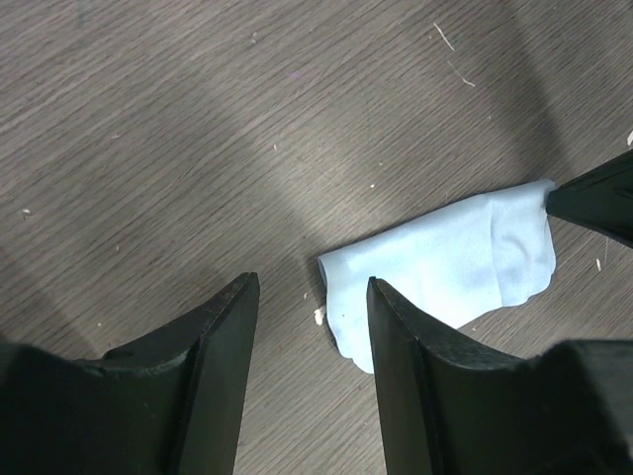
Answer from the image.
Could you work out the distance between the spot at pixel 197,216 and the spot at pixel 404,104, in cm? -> roughly 11.4 centimetres
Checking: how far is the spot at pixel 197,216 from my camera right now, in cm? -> roughly 16.9 centimetres
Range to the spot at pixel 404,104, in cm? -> roughly 19.4 centimetres
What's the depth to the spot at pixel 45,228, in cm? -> roughly 15.2 centimetres
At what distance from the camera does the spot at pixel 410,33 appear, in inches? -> roughly 7.5 inches
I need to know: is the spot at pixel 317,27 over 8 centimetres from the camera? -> yes
